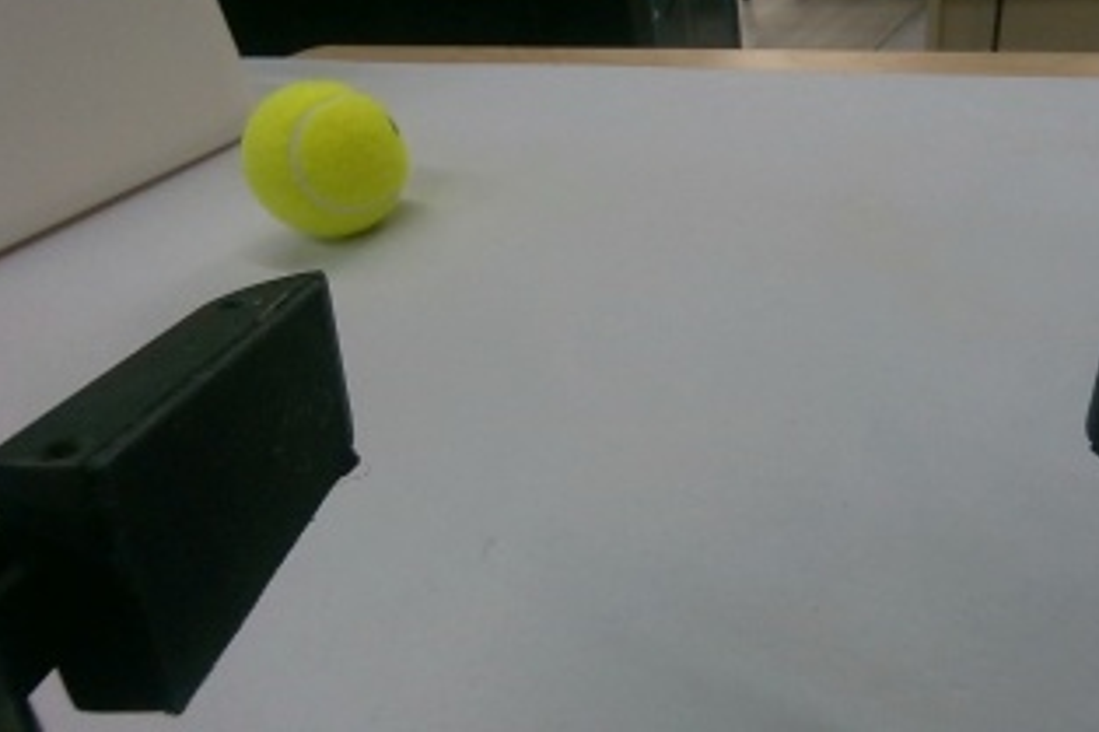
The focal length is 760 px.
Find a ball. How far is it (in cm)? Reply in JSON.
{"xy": [327, 159], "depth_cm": 30.2}
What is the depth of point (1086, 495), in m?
0.165
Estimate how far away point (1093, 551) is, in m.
0.153
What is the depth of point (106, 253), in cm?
36.9
